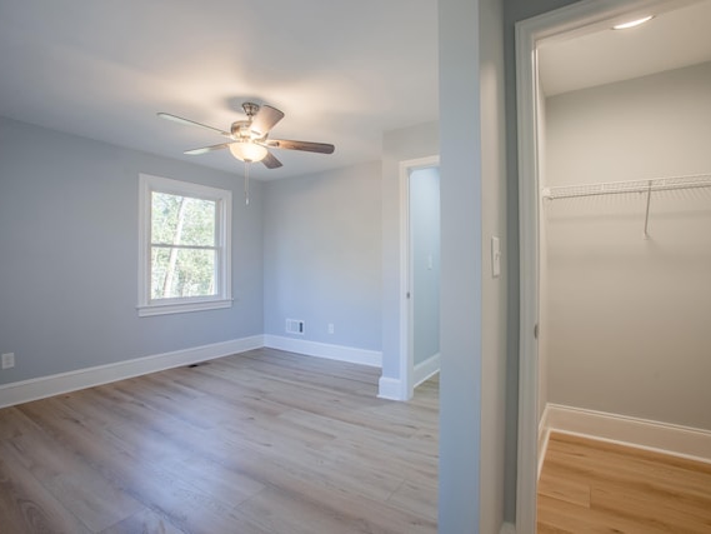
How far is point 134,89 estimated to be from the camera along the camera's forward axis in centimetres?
240

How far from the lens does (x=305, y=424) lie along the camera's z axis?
99.4 inches

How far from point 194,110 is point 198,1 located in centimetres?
128

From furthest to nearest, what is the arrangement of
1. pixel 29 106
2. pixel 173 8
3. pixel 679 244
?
pixel 29 106 → pixel 679 244 → pixel 173 8

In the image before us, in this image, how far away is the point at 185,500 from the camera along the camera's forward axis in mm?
1703

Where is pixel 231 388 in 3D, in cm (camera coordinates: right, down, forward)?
(-121, 119, 331)

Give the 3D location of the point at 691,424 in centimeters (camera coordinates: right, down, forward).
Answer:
(208, 97, 202)

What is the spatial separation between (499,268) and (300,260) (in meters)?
3.68

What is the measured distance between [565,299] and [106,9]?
3201 mm

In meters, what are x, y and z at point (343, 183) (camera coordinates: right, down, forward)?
(-0.16, -1.06, 4.25)

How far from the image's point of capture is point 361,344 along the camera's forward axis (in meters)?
4.12

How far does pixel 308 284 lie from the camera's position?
15.0 feet

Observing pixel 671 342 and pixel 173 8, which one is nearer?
pixel 173 8

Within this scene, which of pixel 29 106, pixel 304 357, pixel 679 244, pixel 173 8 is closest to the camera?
pixel 173 8

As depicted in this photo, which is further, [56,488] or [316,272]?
[316,272]

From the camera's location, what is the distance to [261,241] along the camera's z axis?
16.5 ft

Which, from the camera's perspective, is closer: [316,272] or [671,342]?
[671,342]

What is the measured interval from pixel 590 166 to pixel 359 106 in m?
1.75

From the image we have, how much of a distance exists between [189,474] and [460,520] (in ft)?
5.24

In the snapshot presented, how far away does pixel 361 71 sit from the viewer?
216 centimetres

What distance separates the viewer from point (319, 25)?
1745 mm

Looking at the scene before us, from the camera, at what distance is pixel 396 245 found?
3.06 m

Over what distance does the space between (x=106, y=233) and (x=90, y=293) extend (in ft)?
2.03
